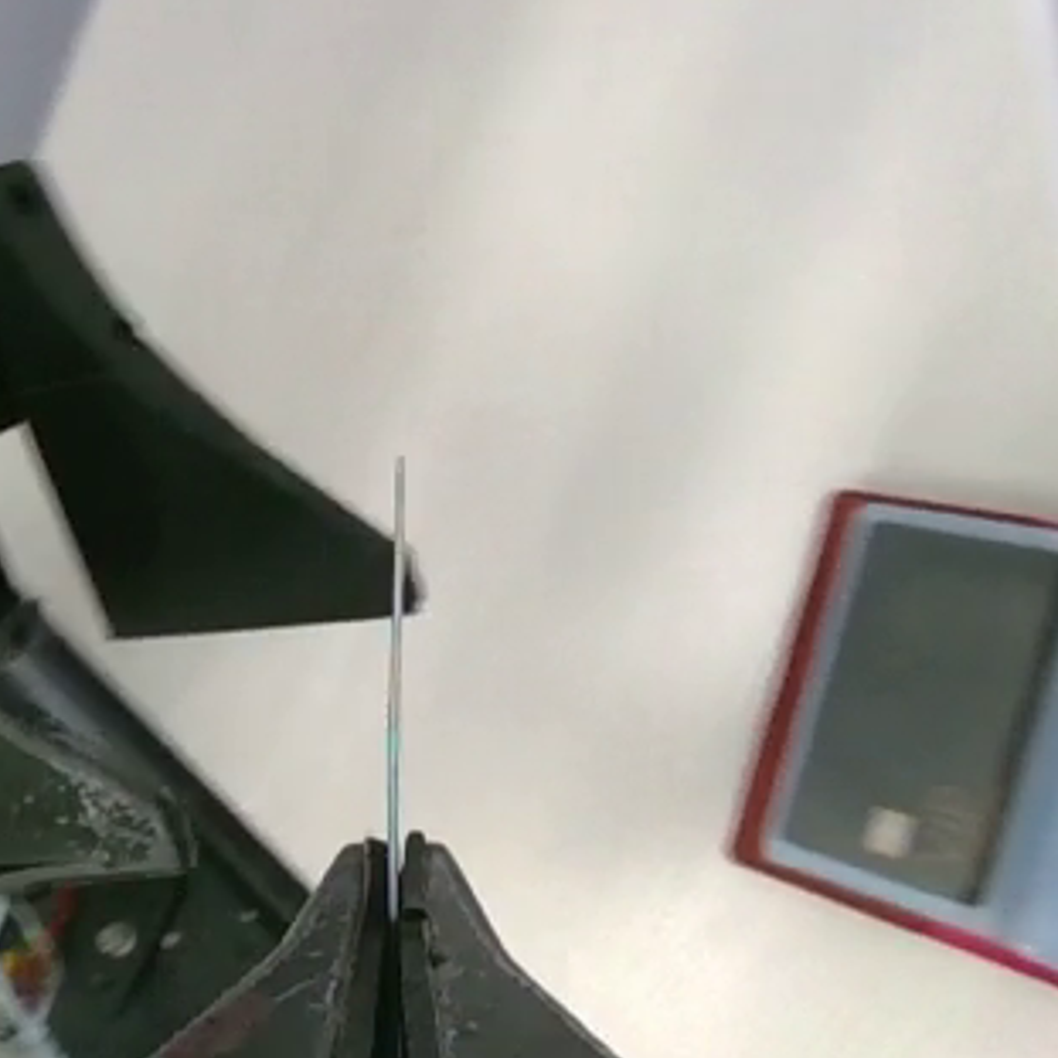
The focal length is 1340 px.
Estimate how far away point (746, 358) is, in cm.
38.2
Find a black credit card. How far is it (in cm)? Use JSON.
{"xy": [944, 651], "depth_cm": 32.4}
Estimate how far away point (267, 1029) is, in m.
0.091
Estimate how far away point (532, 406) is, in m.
0.435
